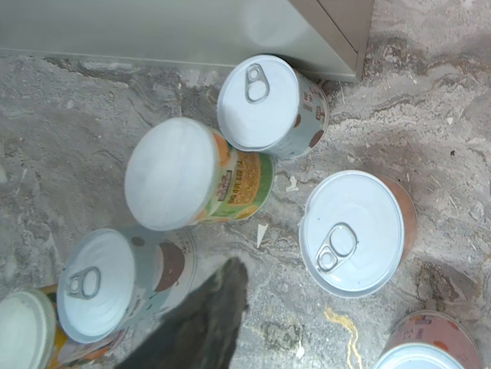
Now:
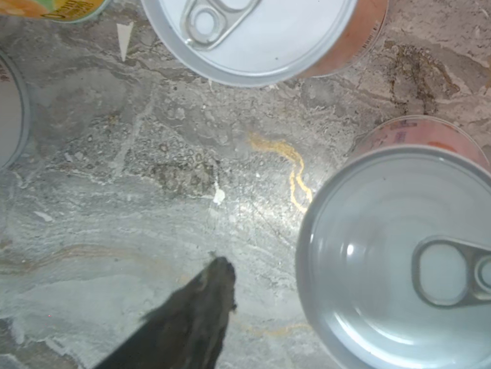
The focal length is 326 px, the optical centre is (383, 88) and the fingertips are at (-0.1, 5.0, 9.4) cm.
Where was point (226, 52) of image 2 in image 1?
[334, 275]
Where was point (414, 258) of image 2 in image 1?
out of view
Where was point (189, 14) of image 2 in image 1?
[319, 253]
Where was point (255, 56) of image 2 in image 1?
[348, 280]
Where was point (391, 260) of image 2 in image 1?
out of view
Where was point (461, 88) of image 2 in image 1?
[460, 295]
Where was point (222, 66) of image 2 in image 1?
[331, 282]
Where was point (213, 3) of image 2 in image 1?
[332, 250]
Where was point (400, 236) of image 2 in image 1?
out of view
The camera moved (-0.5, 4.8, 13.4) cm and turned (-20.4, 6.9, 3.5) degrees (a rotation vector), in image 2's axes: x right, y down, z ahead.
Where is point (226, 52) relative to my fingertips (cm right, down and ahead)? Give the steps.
In image 1: (334, 275)
Lens distortion: small, but non-square pixels can throw off triangulation
Depth ~ 10.4 cm
Right of the camera = (x - centre x) * depth / focal length = (226 - 383) * 10.4 / 326 = -5.0 cm
Down from the camera = (y - centre y) * depth / focal length = (52 - 88) * 10.4 / 326 = -1.1 cm
Offset = (right, down, depth) - fingertips = (-5.0, -1.1, 10.4) - (-0.1, 5.0, 9.4) = (-4.9, -6.1, 1.0) cm
If I closed now, would that point be between the fingertips? no
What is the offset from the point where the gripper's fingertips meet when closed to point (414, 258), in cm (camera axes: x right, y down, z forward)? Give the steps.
In image 1: out of view, so can't triangulate
Depth ~ 10.1 cm
Right of the camera ~ 1.0 cm
Down from the camera ~ 5.0 cm
Offset = (right, down, depth) - fingertips = (1.0, 5.0, 10.1) - (-0.1, 5.0, 9.4) = (1.1, 0.0, 0.7) cm
If I closed now, would that point be between the fingertips? maybe
